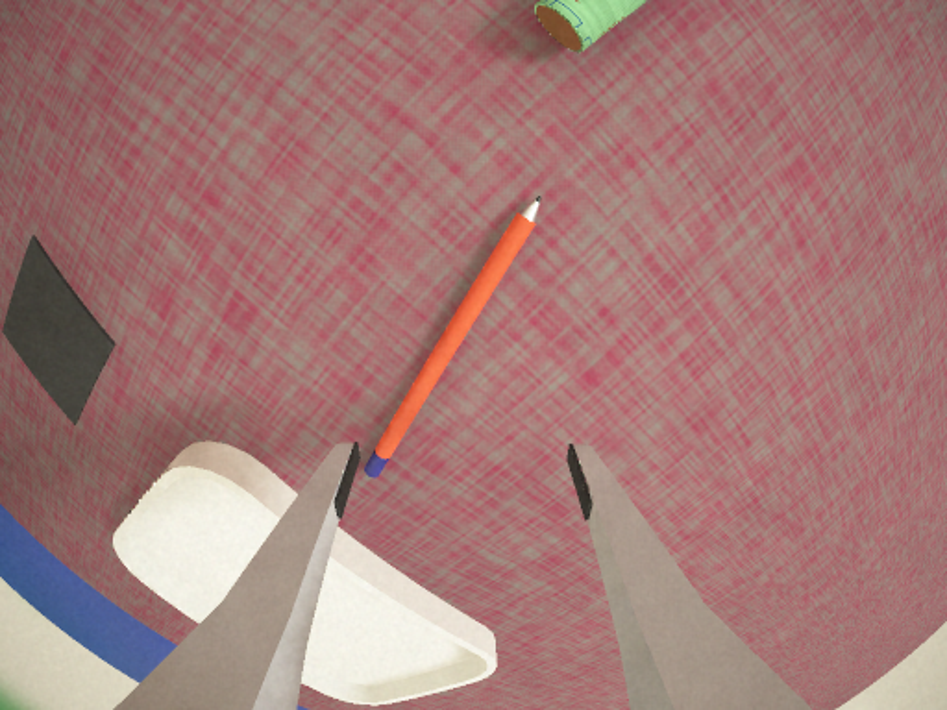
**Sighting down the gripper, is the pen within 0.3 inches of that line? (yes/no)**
No.

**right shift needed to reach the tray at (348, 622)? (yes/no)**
No.

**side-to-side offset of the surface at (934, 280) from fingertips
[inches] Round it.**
11 inches to the right.

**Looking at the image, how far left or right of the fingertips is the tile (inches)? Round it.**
8 inches to the left.

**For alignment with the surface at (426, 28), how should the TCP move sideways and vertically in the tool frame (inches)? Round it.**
0 inches to the left, 5 inches up.

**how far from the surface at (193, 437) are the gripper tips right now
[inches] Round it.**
6 inches.

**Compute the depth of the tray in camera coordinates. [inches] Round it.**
9 inches.

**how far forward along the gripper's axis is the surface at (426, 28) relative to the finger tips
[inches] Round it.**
2 inches.

